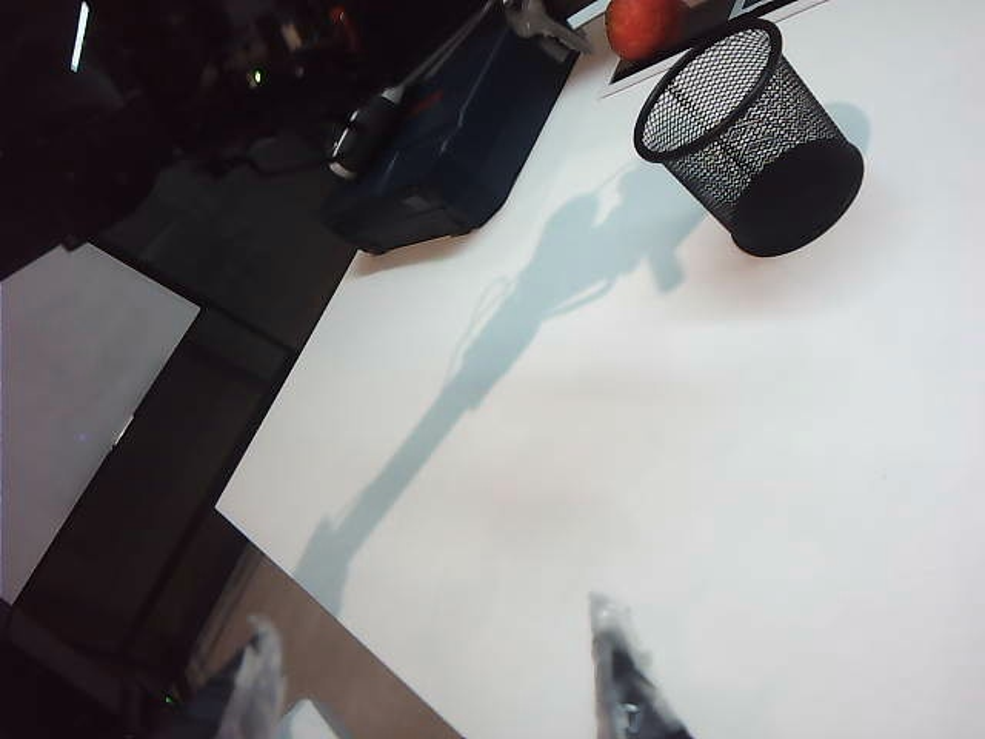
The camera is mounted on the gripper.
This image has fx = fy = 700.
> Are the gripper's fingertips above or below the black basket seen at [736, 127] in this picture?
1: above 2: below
2: below
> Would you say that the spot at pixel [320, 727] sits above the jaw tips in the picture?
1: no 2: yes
1: no
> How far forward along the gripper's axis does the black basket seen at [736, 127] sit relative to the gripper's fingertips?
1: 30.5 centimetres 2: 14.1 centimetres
1: 30.5 centimetres
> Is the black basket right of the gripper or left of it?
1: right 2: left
1: right
